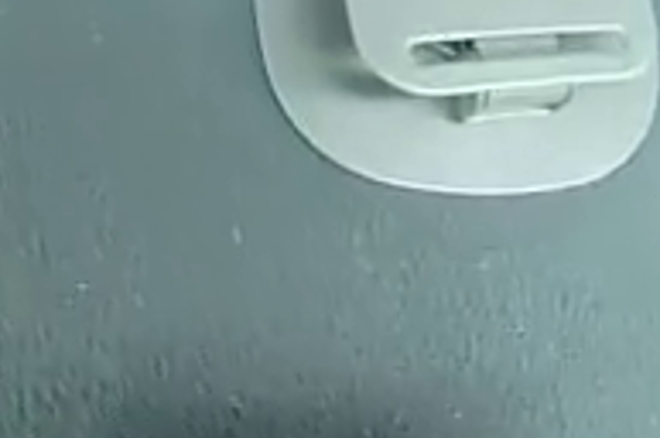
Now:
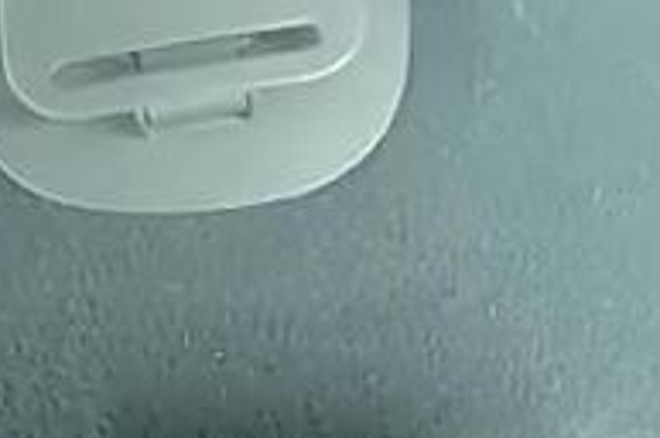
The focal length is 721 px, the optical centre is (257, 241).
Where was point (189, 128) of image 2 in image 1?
[496, 116]
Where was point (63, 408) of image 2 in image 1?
[370, 388]
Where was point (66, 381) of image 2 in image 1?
[375, 360]
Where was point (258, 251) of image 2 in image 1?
[551, 235]
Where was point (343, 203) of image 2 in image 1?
[617, 194]
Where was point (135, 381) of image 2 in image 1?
[442, 358]
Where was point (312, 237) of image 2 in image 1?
[594, 223]
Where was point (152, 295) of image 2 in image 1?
[459, 275]
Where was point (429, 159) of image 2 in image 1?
out of view
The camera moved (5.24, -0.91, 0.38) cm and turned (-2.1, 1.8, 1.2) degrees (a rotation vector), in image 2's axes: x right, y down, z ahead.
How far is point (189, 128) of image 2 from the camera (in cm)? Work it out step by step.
In image 1: (496, 116)
Lens distortion: too large to triangulate
Depth by eye ≈ 12.3 cm
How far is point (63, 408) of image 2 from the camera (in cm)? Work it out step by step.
In image 1: (370, 388)
Lens distortion: too large to triangulate
Depth by eye ≈ 12.6 cm
